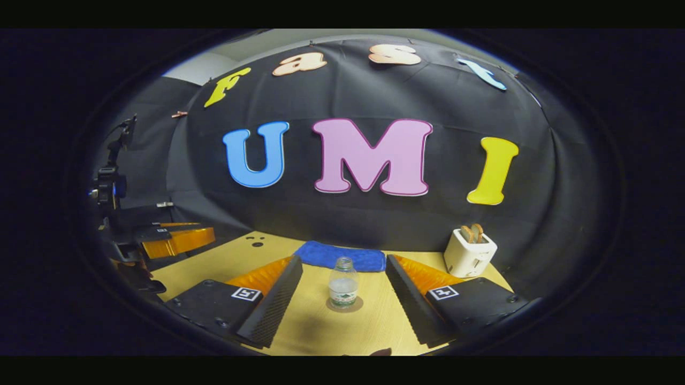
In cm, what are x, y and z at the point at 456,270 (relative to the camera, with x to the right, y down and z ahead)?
(41.7, 24.4, 48.3)

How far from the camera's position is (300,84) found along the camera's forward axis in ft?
1.73

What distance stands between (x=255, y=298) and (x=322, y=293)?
478mm

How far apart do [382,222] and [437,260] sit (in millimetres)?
303

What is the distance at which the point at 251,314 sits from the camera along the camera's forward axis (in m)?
0.06

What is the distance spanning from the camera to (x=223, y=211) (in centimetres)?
74.7

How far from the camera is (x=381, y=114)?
51.0 centimetres

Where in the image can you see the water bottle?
(343, 283)

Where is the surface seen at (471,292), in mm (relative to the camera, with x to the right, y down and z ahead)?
(72, 52, 64)

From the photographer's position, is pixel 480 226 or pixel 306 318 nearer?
pixel 306 318

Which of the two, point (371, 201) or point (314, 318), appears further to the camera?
point (371, 201)

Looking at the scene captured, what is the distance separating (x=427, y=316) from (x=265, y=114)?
81.0 centimetres

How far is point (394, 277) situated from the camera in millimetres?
121

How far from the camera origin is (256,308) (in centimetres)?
6.6

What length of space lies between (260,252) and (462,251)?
2.728ft

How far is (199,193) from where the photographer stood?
673 mm

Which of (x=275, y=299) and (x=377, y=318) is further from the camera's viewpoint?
(x=377, y=318)

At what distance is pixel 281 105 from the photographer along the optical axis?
56.4 centimetres
